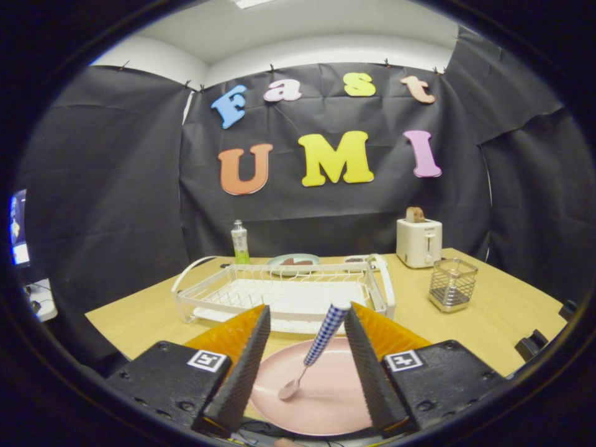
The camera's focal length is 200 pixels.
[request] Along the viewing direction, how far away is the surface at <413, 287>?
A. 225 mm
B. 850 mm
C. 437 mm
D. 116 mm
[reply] C.
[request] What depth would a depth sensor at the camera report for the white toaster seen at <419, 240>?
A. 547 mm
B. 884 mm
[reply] A.
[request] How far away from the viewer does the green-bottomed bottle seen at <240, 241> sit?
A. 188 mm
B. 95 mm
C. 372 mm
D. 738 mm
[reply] D.
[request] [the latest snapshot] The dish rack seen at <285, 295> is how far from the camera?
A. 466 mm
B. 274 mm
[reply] A.
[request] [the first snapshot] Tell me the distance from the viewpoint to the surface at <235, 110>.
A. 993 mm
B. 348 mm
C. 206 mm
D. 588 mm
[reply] A.
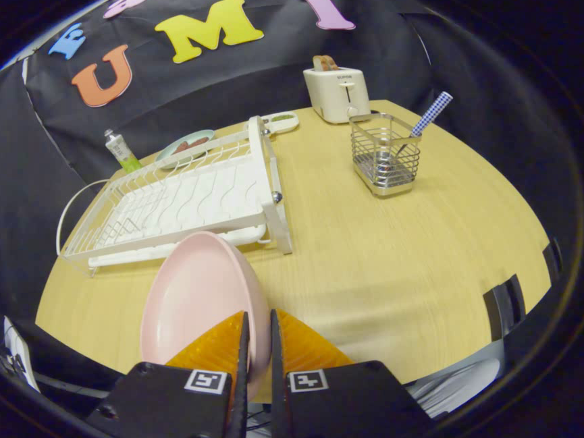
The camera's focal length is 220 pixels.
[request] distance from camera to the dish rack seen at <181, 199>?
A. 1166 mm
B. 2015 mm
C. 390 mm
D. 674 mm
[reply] C.
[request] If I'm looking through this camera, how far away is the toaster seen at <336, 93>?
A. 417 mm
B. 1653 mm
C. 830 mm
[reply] A.
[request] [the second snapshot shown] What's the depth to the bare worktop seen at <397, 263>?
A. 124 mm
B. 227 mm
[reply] B.
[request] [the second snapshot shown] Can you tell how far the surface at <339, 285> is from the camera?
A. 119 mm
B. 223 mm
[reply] B.
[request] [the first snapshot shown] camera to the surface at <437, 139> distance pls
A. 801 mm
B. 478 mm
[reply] A.
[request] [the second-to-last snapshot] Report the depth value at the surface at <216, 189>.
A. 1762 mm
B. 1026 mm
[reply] B.
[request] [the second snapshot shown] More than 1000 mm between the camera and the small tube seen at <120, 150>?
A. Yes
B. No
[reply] B.
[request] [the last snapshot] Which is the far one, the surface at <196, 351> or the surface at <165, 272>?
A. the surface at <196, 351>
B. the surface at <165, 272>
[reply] B.
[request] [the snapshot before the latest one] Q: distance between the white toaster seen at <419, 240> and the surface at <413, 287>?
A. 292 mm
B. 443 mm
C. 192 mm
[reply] C.
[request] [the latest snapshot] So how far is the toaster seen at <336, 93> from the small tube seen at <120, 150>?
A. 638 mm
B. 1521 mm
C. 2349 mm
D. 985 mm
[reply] A.
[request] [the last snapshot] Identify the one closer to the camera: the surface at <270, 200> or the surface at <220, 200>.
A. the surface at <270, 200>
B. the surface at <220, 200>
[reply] A.
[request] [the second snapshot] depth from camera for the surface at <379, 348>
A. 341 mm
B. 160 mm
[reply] B.
